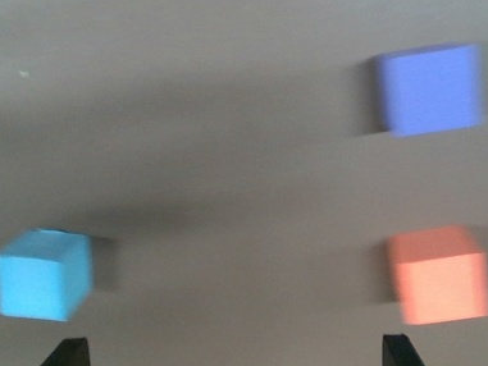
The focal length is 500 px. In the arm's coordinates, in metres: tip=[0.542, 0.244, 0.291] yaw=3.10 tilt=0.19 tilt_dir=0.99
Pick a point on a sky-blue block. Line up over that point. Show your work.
Sky-blue block: at (42, 270)
Spot straight below the gripper: (285, 142)
Error right in the picture ≈ -0.214 m
Error up in the picture ≈ -0.107 m
Picture right, in the arm's axes = (cos(yaw), sin(yaw)) = (cos(3.10), sin(3.10)) = (-0.999, 0.042)
Picture up, in the arm's axes = (-sin(yaw), cos(yaw)) = (-0.042, -0.999)
Move = error right × picture right + error up × picture up = -0.214 × (-0.999, 0.042) + (-0.107) × (-0.042, -0.999) = (0.218, 0.098) m
Goal = tip + move = (0.542, 0.244) + (0.218, 0.098) = (0.760, 0.342) m
Length of the move = √(0.218² + 0.098²) = 0.239 m
Lined up before moving (within 0.02 m)? 0.239 ≥ 0.02, so no
